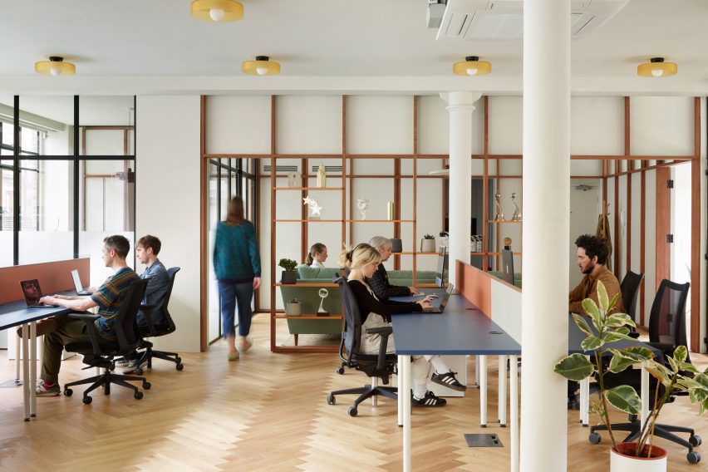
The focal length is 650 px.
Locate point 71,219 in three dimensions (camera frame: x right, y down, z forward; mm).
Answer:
(-3163, -181, 7227)

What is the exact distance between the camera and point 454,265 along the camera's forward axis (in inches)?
255

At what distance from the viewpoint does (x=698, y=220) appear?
23.4 feet

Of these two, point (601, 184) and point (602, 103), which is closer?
point (602, 103)

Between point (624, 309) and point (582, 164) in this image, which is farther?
point (582, 164)

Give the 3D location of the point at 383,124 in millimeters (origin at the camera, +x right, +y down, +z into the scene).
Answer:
(326, -1237, 7152)

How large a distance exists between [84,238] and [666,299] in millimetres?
5863

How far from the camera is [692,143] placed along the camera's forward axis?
23.4 feet

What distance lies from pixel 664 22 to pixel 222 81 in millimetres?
4176

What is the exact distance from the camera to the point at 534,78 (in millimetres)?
2906

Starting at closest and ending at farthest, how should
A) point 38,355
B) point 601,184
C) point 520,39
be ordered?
point 520,39, point 38,355, point 601,184

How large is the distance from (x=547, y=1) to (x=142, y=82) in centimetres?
499

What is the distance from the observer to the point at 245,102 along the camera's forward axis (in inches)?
280

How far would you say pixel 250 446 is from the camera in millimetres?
4188

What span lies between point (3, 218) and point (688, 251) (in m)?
7.84

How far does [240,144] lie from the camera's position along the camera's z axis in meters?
7.12

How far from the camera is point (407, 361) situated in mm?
3676

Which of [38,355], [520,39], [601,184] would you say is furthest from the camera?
[601,184]

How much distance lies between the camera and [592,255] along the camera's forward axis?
4.97 meters

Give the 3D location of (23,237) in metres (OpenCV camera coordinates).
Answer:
(-3.68, 0.01, 7.21)

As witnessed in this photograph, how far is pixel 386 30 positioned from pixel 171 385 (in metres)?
3.54

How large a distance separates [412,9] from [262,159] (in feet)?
18.7

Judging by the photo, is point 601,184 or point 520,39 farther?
point 601,184
